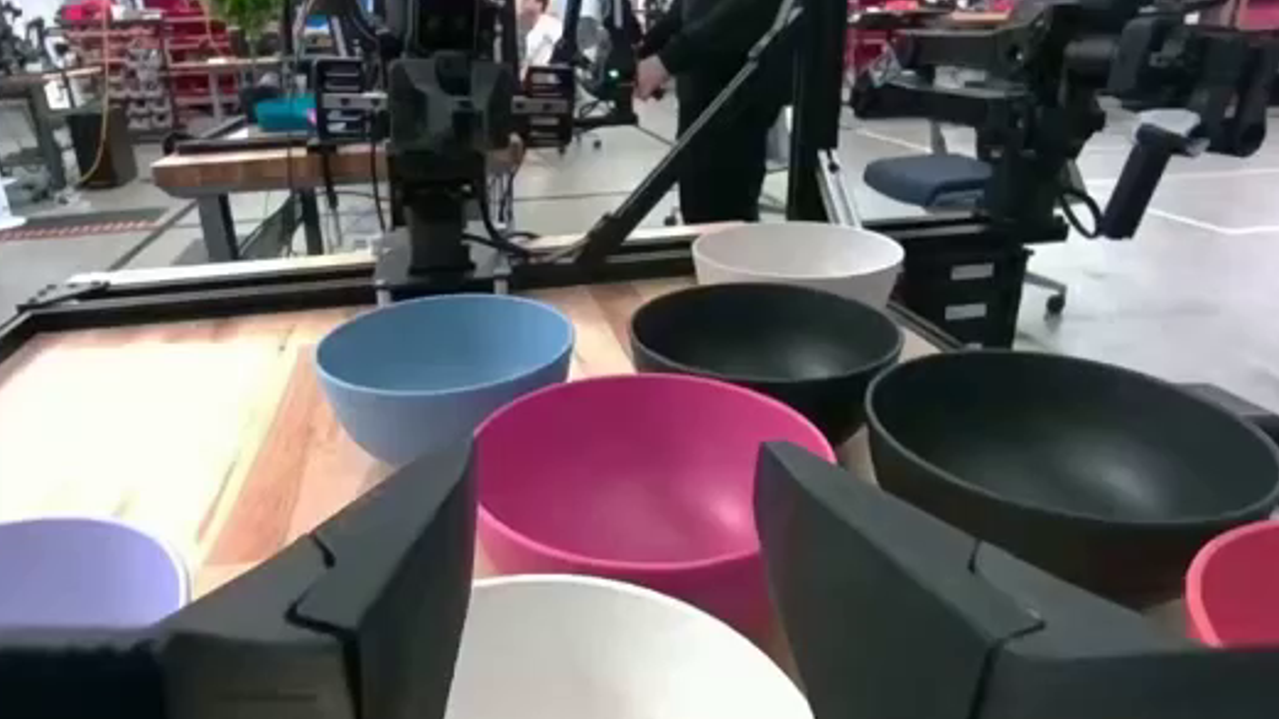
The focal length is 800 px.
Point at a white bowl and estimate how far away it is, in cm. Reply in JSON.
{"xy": [823, 244], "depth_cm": 64.0}
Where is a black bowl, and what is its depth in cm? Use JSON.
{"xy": [789, 342], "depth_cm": 51.7}
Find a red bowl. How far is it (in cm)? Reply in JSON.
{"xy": [1265, 570], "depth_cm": 26.9}
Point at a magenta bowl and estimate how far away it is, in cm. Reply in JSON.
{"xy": [614, 457], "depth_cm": 40.5}
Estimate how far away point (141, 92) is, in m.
4.906
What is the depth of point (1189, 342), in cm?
274.0
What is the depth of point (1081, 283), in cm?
334.3
